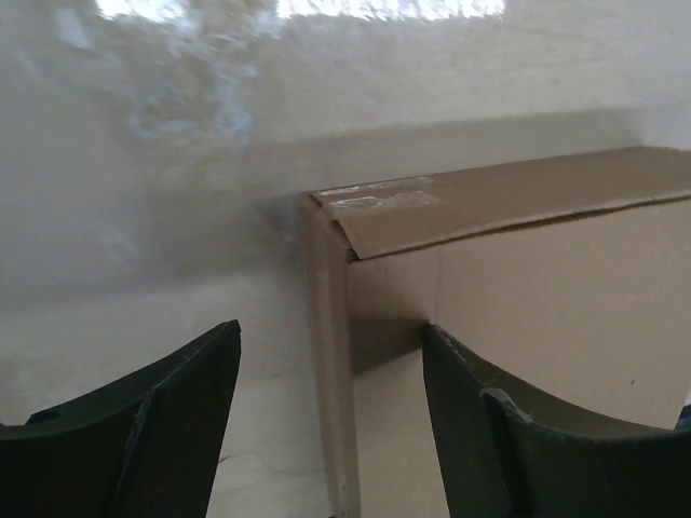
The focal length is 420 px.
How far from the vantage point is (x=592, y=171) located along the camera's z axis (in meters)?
0.183

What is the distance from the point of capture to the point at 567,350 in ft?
0.562

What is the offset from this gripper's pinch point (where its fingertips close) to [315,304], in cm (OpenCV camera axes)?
(-0.8, -0.6, 3.6)

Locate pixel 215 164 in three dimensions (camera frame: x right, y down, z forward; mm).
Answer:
(-53, -38, 162)

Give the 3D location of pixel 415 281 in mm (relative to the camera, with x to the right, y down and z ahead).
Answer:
(20, 6, 135)

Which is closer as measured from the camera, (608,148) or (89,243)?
(89,243)

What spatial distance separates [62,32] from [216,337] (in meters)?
0.108

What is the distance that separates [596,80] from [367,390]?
0.178 metres

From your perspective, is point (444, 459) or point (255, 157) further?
point (255, 157)

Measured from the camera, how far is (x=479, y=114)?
0.186 m

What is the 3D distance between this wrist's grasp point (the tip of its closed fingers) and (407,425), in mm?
50

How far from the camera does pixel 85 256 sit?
162 mm

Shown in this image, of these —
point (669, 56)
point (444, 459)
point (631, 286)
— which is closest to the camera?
point (444, 459)

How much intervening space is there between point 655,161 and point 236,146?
18.7 cm

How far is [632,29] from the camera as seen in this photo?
0.625 ft

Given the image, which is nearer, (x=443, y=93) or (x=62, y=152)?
(x=62, y=152)

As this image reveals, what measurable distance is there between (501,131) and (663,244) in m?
0.081

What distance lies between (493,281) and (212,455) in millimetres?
104

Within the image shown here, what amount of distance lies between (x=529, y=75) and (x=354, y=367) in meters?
0.148

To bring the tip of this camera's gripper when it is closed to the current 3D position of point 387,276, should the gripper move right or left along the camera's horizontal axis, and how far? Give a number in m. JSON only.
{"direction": "right", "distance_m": 0.019}

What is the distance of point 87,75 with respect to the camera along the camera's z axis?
5.44 inches

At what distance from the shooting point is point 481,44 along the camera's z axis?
6.80 inches

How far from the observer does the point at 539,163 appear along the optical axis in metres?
0.199

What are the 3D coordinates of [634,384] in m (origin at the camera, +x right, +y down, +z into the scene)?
(0.133, 0.058, 0.197)

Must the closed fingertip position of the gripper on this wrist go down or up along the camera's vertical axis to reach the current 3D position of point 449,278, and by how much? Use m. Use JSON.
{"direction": "up", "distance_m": 0.019}

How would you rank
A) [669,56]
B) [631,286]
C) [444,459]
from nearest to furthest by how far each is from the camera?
[444,459] → [631,286] → [669,56]

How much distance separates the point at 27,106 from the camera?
0.449 feet
